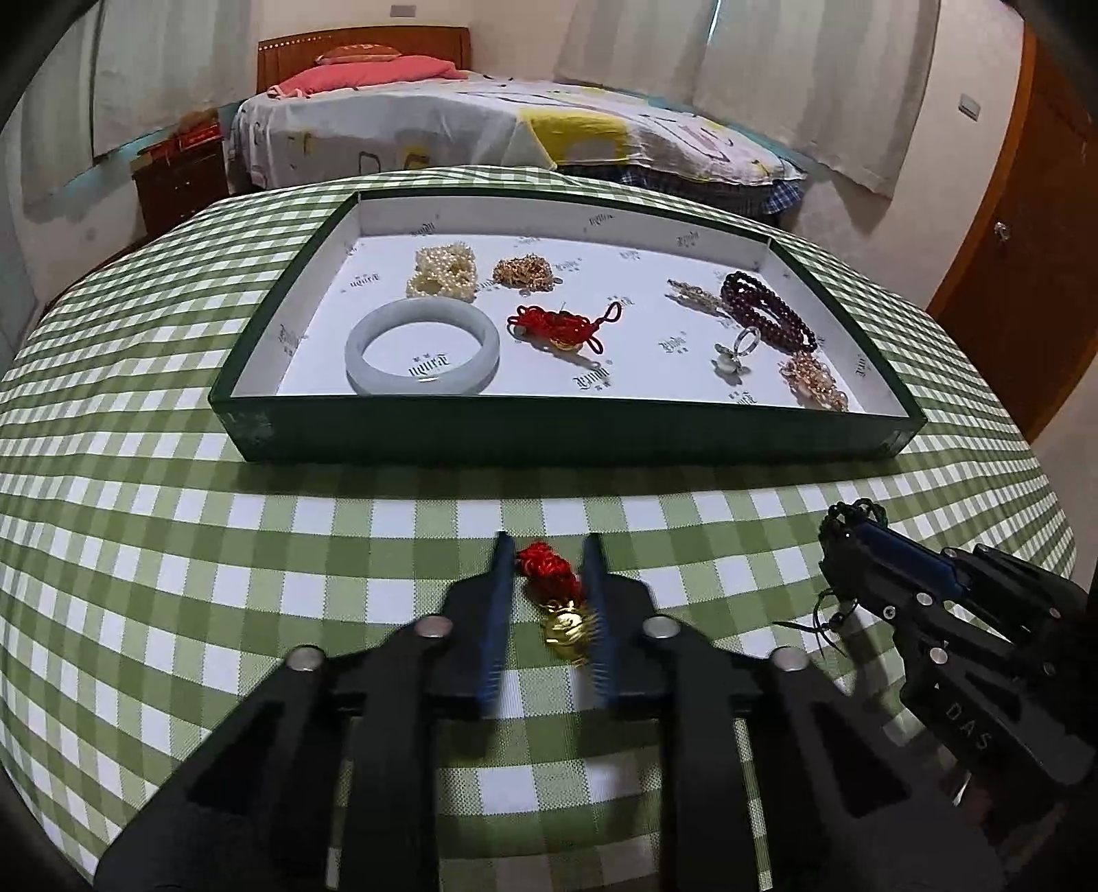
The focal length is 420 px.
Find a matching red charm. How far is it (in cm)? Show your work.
Position in the image: (560, 326)
Endpoints: (564, 310), (566, 352)
Size in the image = √((566 - 564)² + (352 - 310)²) = 42 px
True size ≈ 1.9 cm
Depth = focal length × true size / size in the image = 420 × 1.9 / 42 = 19.0 cm
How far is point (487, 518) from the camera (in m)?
0.14
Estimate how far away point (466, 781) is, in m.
0.08
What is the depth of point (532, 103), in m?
0.52
